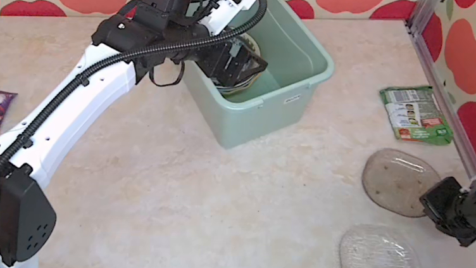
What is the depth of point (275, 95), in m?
0.857
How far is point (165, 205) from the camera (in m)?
0.917
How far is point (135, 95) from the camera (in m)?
1.090
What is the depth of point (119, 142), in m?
1.014
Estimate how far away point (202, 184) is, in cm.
94.9
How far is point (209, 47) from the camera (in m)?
0.688
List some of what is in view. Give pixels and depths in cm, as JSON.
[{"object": "clear textured glass plate", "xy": [355, 253], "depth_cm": 85.4}, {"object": "green snack packet", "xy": [429, 124], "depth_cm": 102.1}]
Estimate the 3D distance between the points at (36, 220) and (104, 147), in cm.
51.0
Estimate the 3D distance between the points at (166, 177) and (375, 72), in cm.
57.9
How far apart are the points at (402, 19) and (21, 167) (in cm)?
113.6
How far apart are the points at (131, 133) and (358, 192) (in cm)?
48.5
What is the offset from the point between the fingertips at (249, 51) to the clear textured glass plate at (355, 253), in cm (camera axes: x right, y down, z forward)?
21.0, 37.0, 8.5
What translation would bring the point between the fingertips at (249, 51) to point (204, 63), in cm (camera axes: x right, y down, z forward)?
-7.9, 2.1, -6.2
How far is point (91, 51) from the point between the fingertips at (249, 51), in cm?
30.5
